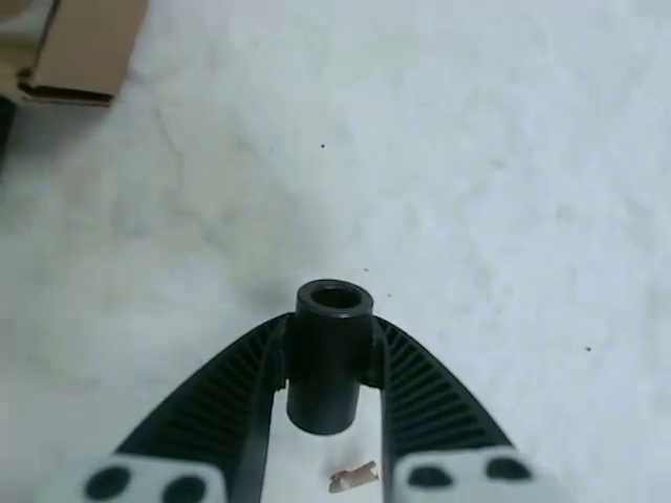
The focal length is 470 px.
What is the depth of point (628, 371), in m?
0.146
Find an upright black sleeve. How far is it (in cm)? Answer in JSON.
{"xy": [330, 352], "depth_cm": 11.2}
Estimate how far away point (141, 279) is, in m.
0.143
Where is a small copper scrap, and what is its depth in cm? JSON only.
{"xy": [350, 479], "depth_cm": 16.0}
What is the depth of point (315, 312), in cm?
10.9
